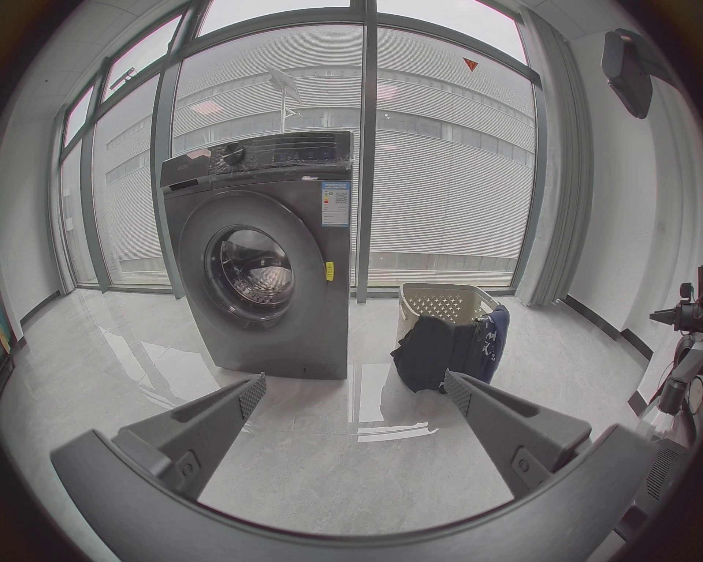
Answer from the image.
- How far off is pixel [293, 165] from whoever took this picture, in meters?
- 0.390 m.
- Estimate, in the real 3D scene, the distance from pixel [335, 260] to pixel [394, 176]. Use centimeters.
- 91.9 cm.
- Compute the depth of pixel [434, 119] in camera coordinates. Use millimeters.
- 944 mm.
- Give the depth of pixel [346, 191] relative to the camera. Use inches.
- 16.8 in.
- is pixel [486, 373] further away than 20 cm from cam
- Yes.
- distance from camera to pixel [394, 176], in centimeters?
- 110.7 cm.
